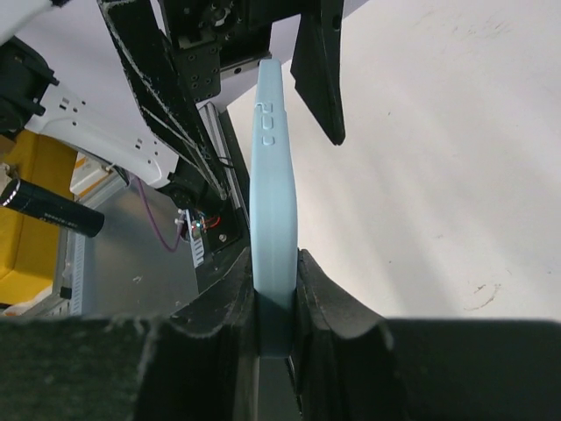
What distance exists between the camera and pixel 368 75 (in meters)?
0.61

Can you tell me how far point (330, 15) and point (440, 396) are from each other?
0.23 metres

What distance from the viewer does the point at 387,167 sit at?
519mm

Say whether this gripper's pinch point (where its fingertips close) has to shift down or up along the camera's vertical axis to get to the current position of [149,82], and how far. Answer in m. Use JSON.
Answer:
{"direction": "up", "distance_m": 0.090}

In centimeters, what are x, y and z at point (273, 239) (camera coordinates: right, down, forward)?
(-0.2, 0.7, 9.3)

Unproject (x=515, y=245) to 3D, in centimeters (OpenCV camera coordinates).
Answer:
(27.2, 3.7, 39.3)

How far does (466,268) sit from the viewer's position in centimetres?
40.9

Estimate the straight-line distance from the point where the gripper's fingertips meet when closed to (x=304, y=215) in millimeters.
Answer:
414

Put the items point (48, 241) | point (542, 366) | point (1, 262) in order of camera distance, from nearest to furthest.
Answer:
point (542, 366) < point (1, 262) < point (48, 241)

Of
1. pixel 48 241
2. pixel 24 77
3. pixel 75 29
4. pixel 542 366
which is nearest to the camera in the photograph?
pixel 542 366

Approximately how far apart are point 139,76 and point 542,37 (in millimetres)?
562

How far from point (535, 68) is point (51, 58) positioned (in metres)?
0.84

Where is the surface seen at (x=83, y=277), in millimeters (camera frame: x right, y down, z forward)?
(-475, 155, 812)

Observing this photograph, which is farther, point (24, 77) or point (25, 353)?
point (24, 77)

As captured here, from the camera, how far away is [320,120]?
256mm

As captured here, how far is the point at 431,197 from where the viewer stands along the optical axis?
465mm

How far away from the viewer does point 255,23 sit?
224 millimetres

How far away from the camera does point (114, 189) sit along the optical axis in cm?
90.4

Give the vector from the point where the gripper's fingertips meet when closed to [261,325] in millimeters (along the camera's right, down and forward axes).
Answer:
(-5, 16, -48)

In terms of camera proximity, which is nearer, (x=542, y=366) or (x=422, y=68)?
(x=542, y=366)

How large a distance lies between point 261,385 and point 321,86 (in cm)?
41.4

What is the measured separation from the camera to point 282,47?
0.74 meters

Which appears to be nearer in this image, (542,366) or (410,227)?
(542,366)

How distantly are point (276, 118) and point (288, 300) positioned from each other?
0.211 feet

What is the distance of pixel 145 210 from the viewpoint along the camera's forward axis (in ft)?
2.61

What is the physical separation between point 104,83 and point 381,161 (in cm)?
60.9

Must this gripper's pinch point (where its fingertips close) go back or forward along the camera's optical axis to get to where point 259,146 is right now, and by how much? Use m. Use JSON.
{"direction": "back", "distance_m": 0.038}
